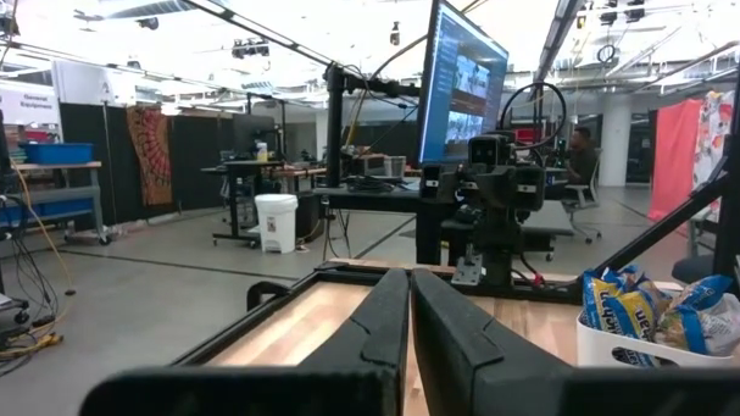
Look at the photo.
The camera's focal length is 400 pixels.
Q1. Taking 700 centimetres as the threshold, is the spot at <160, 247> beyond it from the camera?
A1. Nope

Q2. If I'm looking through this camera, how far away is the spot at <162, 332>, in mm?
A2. Around 2471 millimetres.

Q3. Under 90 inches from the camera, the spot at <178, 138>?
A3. Nope

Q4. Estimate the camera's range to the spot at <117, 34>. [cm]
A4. 503.3 centimetres.

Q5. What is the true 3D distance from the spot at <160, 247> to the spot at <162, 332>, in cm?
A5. Somewhere around 238.0 centimetres.

